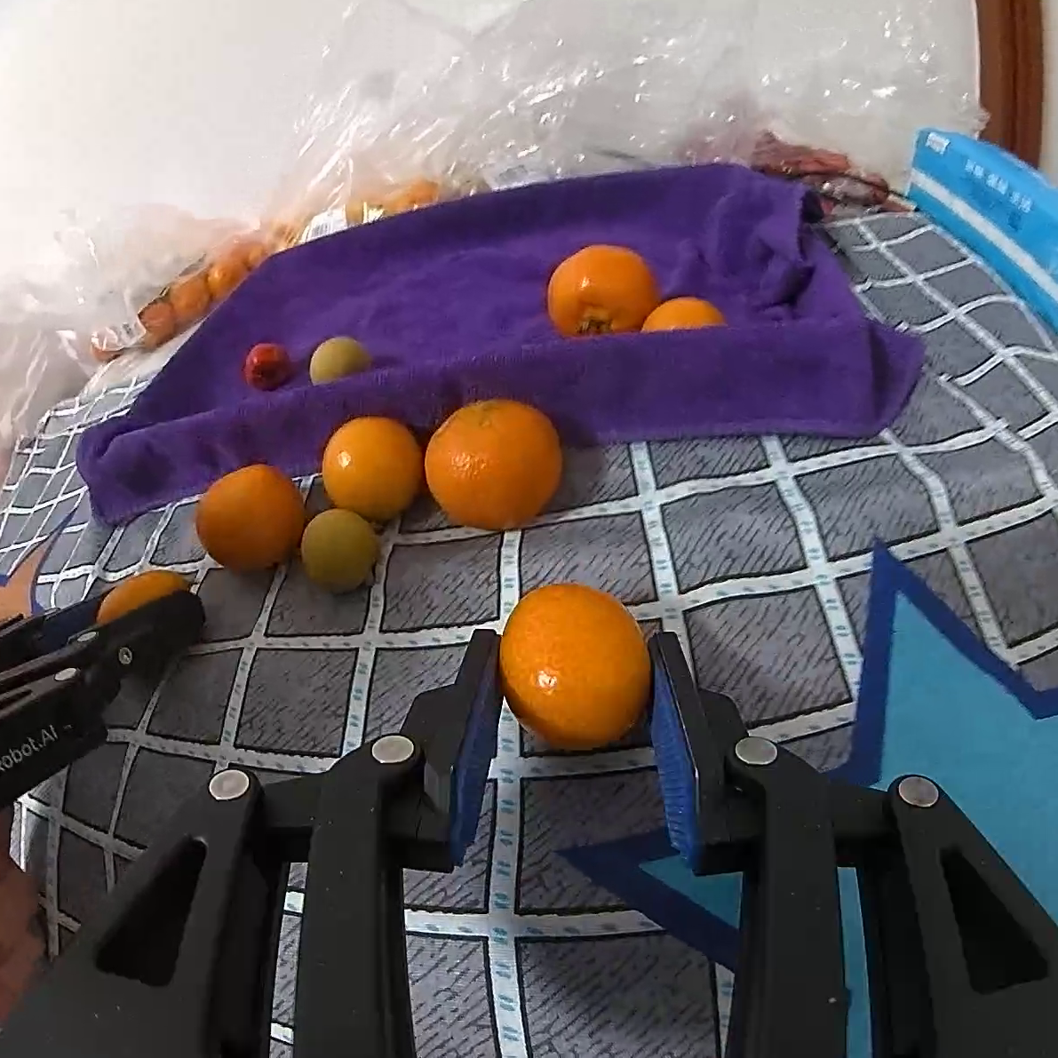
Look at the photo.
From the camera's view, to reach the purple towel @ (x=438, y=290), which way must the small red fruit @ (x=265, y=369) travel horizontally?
Right.
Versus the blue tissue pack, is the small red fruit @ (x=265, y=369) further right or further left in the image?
Left.
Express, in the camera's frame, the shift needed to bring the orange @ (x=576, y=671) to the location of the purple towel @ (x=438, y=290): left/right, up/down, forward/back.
Left: 7.7 centimetres; up: 15.3 centimetres; forward: 18.7 centimetres.
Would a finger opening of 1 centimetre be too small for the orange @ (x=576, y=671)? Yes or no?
Yes.
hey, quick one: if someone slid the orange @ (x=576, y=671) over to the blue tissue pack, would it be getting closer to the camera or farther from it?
Farther.
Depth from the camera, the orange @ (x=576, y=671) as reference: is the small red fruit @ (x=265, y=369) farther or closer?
Farther.
